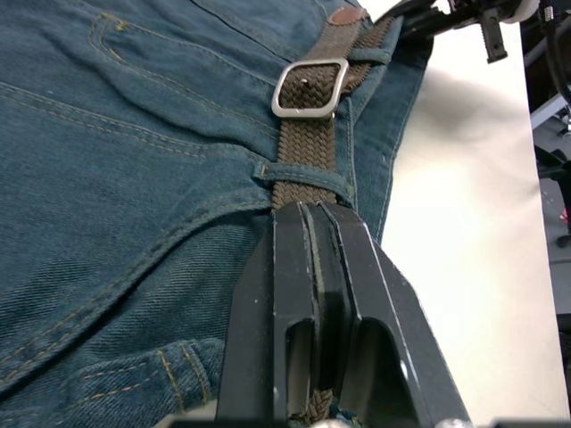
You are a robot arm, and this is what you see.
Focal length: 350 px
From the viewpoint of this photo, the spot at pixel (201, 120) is seven inches away.
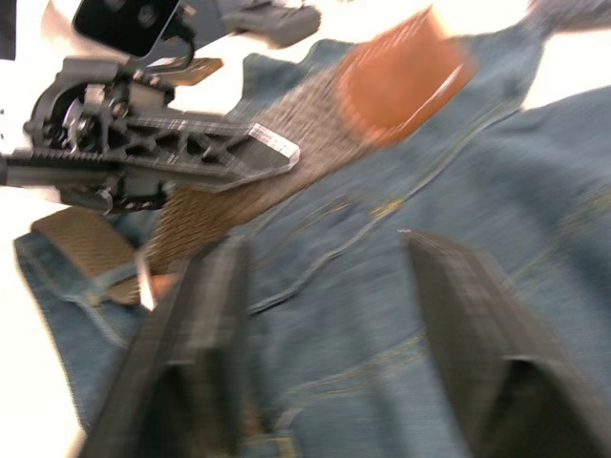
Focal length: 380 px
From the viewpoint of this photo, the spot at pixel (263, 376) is seven inches away.
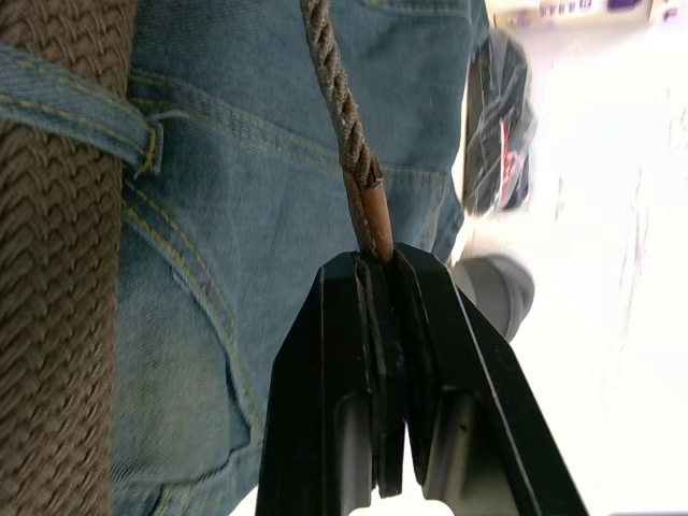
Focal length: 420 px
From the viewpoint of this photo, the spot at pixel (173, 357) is five inches away.
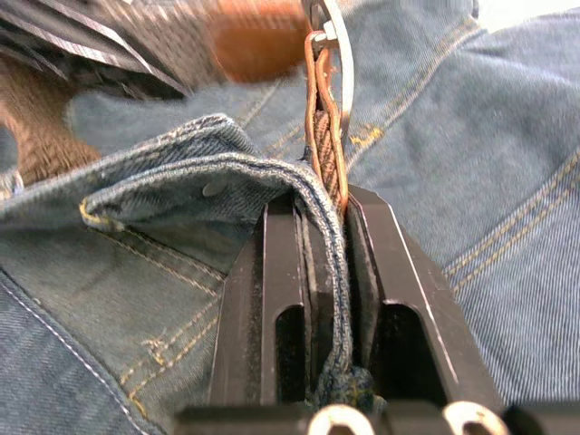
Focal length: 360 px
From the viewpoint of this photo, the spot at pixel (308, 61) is three inches away.
